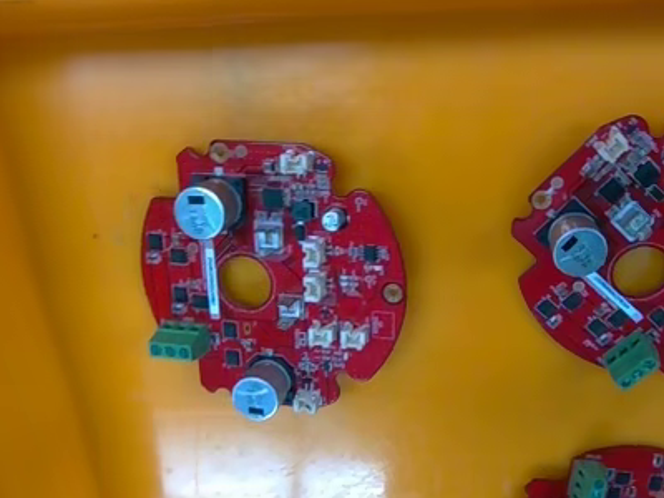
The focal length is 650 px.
> Tell me the width of the boards in the real world.
9.0 centimeters
> Report the depth value at the boards.
21.5 centimeters
